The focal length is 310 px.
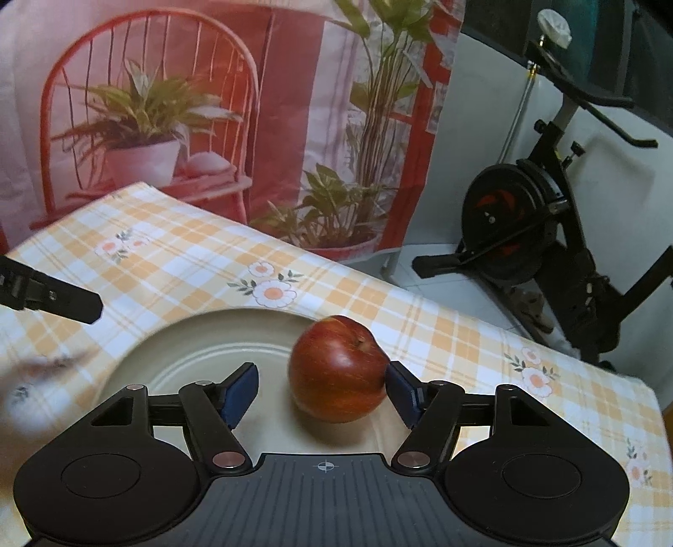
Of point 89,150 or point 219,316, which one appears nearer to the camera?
point 219,316

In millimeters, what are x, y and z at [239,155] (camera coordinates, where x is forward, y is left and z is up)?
(553, 162, 270)

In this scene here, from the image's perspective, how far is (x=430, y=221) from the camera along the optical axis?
52.27 inches

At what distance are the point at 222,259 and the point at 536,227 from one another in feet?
3.39

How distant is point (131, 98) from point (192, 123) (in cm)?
12.6

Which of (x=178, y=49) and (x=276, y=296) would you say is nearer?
(x=276, y=296)

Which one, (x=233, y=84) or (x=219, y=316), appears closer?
(x=219, y=316)

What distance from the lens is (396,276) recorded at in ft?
3.81

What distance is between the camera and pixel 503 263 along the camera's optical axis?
106.7 centimetres

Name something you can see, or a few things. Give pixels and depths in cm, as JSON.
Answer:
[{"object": "red apple", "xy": [339, 368], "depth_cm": 14.8}, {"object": "cream plate", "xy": [190, 358], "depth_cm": 20.7}, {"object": "curtain", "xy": [210, 126], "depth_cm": 48.2}]

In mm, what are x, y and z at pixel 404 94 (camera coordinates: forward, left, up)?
(614, -193, 471)

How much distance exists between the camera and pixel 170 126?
1.456 ft

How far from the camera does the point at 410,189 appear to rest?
818 millimetres

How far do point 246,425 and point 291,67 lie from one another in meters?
0.58

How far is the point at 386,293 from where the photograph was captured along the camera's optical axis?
31.7 cm

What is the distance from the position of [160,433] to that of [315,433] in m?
0.10

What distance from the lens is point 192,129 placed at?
469 mm

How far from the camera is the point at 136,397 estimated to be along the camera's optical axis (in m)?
0.08
